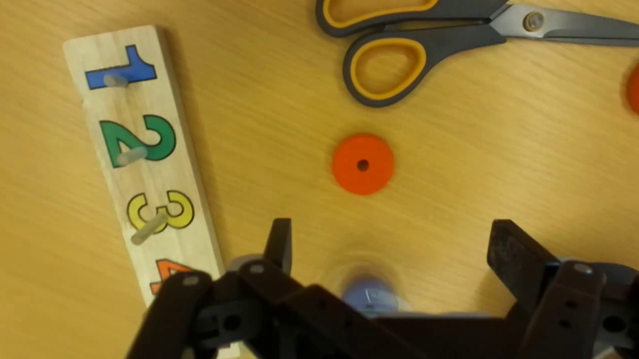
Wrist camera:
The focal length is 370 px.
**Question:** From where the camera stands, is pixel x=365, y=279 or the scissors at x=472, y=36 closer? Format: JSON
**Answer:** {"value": "scissors at x=472, y=36"}

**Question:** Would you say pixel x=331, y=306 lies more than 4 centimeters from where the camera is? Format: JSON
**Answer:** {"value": true}

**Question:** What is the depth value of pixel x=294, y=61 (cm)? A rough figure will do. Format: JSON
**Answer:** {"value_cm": 21}

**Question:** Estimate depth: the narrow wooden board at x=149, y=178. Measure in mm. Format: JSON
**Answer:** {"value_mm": 221}

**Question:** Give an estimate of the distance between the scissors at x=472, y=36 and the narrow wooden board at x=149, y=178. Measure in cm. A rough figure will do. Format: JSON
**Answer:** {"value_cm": 20}

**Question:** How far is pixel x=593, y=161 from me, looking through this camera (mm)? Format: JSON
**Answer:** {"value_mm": 227}

